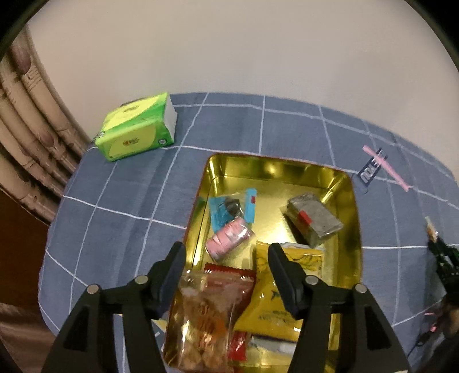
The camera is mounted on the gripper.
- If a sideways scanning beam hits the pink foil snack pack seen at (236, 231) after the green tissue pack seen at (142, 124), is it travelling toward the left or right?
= right
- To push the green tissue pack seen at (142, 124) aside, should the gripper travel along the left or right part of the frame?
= left
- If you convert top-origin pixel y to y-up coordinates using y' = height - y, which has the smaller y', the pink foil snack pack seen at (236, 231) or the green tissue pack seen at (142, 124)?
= the pink foil snack pack
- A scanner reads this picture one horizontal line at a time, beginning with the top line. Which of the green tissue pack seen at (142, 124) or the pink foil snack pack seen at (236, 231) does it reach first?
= the green tissue pack
